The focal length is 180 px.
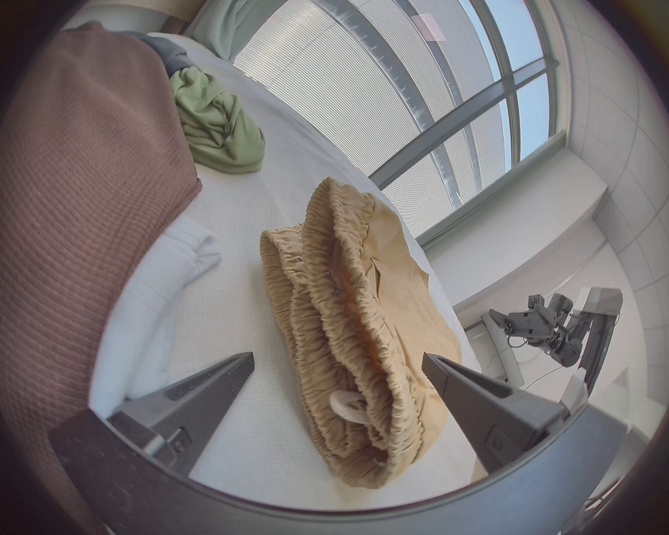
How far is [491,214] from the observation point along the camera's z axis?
1.569m

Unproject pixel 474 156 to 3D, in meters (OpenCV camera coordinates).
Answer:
(1.324, -1.055, 1.273)

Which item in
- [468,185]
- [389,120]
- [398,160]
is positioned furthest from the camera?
[468,185]

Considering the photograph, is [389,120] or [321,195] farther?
[389,120]

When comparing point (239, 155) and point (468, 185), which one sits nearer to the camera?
point (239, 155)

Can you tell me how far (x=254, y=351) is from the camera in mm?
78

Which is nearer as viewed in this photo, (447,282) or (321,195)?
(321,195)

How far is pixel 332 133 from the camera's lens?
1025 millimetres

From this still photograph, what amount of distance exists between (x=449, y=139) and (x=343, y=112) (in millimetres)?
899

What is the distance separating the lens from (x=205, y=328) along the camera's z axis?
66mm

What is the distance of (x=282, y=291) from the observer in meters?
0.097

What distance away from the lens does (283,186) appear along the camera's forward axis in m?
0.183

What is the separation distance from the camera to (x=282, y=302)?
0.317 feet

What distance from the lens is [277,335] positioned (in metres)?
0.092

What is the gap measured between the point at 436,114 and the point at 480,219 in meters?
1.247

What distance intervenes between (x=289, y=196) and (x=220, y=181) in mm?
77

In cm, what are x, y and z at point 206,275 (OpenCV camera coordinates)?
(-6.3, 0.4, 7.8)

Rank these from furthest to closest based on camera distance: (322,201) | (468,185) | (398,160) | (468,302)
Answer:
(468,302) > (468,185) > (398,160) > (322,201)

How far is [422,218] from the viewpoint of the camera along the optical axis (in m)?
1.802

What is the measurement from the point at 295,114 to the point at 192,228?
2.876 ft

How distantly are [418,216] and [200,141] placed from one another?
6.521ft

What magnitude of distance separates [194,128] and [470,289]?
222.7 cm

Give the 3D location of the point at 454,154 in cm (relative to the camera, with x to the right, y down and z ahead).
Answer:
(105.2, -99.2, 123.3)
